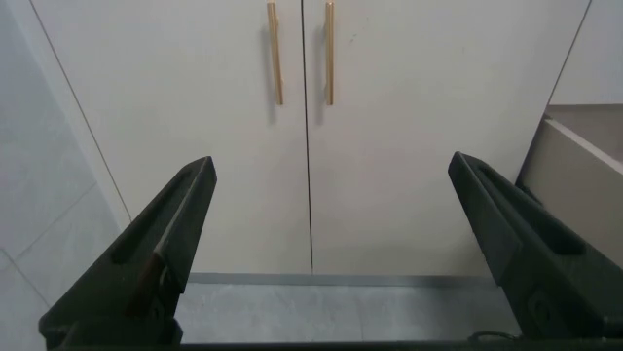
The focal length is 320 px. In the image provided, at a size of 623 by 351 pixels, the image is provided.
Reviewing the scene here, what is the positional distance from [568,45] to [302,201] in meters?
0.51

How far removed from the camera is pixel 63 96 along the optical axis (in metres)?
0.55

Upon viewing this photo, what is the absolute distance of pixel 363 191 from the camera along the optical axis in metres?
0.64

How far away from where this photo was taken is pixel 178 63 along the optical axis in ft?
1.66

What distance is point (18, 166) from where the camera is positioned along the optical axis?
49.4 cm

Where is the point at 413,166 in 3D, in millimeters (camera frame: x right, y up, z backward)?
(194, 24, -599)

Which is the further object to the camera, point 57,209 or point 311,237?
point 311,237

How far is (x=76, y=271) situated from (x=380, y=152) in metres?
0.62

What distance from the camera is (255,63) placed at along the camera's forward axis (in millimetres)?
502

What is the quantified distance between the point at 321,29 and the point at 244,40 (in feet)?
0.39

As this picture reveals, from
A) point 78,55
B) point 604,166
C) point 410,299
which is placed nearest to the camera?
point 604,166

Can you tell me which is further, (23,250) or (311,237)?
(311,237)

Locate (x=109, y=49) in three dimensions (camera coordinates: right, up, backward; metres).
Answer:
(-0.317, 0.205, -0.498)

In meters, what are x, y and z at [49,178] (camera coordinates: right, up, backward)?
(-0.451, 0.000, -0.544)

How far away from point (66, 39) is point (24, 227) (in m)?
0.31

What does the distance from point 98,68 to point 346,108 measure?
41.2 centimetres

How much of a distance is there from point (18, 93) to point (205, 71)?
0.29m

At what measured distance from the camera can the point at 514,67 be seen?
1.610 feet

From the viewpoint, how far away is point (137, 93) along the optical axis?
1.764 ft

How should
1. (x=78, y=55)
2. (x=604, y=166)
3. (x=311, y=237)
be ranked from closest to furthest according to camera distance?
1. (x=604, y=166)
2. (x=78, y=55)
3. (x=311, y=237)

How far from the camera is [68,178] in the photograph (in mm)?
581

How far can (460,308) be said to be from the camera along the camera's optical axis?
81.4 centimetres

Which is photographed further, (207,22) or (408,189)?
(408,189)
